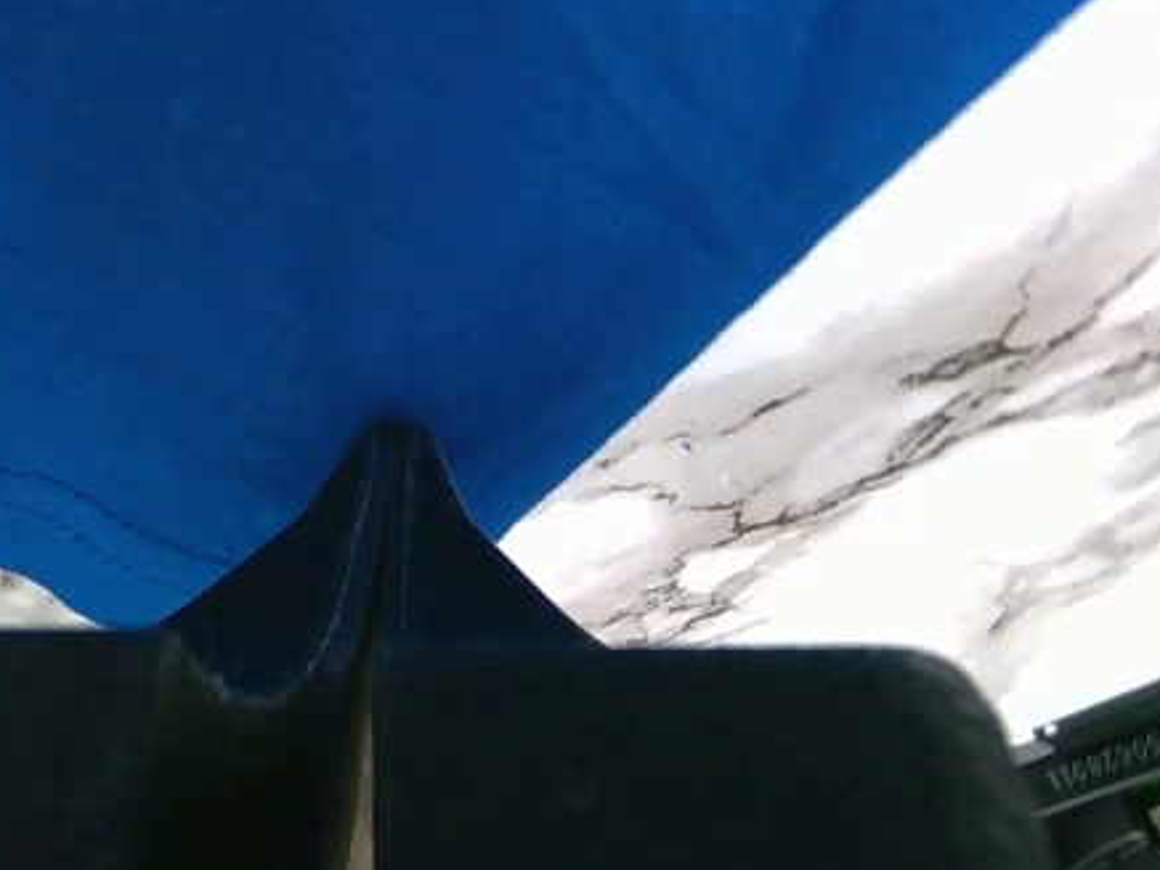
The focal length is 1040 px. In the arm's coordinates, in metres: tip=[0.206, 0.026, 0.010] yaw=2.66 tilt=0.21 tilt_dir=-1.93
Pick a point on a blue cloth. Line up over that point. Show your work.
Blue cloth: at (136, 83)
Going straight down, the gripper lands at: (398, 451)
Gap right in the picture ~ -0.026 m
Gap up in the picture ~ 0.058 m
Picture right, in the arm's axes = (cos(yaw), sin(yaw)) = (cos(2.66), sin(2.66)) = (-0.886, 0.463)
Picture up, in the arm's axes = (-sin(yaw), cos(yaw)) = (-0.463, -0.886)
Move = gap right * picture right + gap up * picture up = -0.026 * (-0.886, 0.463) + 0.058 * (-0.463, -0.886) = (-0.004, -0.063) m
New position = tip + move = (0.206, 0.026) + (-0.004, -0.063) = (0.202, -0.037) m
Distance to move = sqrt((-0.004)**2 + (-0.063)**2) = 0.063 m
Lined up to begin with (within 0.02 m)? 0.063 >= 0.02, so no
